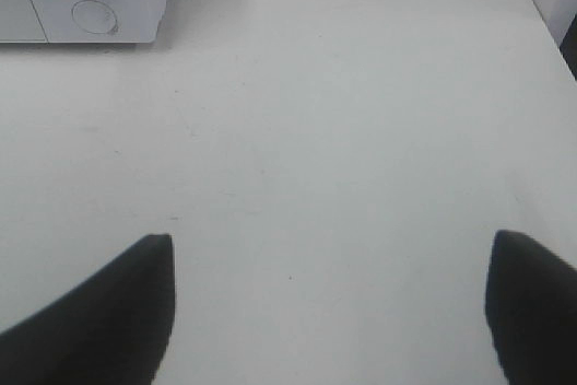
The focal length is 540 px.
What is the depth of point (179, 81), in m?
0.49
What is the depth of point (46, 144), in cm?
43.9
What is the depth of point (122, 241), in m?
0.39
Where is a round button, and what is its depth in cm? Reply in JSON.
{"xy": [93, 16], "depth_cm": 47.3}
